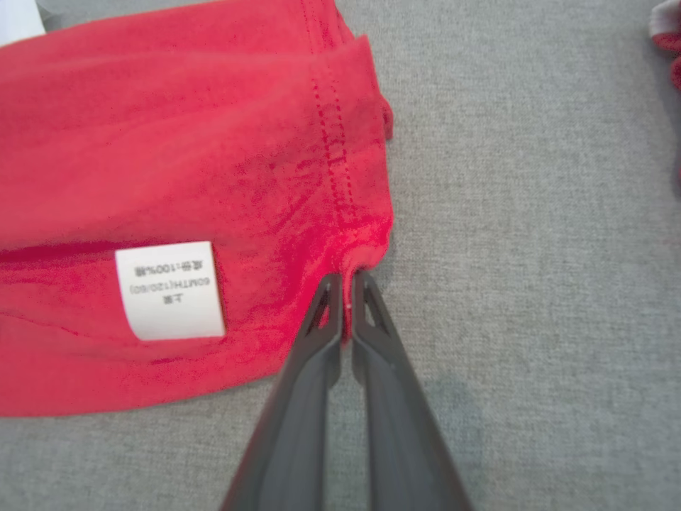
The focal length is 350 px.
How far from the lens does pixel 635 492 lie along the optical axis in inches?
4.12

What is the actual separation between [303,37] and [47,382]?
178 mm

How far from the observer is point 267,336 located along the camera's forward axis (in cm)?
11.8

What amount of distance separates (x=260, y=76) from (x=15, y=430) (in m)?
0.16

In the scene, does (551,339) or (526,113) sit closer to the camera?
(551,339)

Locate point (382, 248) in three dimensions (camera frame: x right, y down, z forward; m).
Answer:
(0.014, -0.002, 0.119)

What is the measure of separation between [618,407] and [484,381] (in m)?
0.04

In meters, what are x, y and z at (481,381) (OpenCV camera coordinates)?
(0.047, 0.042, 0.117)

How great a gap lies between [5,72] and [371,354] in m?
0.20

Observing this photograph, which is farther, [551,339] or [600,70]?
[600,70]

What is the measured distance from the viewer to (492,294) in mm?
125

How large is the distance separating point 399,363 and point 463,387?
58mm

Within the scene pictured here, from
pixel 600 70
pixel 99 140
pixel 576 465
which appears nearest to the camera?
pixel 576 465

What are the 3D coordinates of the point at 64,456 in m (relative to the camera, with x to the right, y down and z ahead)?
(-0.098, 0.071, 0.119)

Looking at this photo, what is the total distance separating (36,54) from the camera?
14.9 cm

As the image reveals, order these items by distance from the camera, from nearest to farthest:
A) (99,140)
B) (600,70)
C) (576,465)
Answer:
(576,465), (99,140), (600,70)

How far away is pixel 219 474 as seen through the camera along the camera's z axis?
11.3 cm

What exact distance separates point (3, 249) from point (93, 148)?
1.90 inches

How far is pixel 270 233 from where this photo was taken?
11.5cm

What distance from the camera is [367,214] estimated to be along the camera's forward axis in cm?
12.3

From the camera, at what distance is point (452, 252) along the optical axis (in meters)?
0.13

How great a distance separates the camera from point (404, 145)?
148mm

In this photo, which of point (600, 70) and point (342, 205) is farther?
point (600, 70)
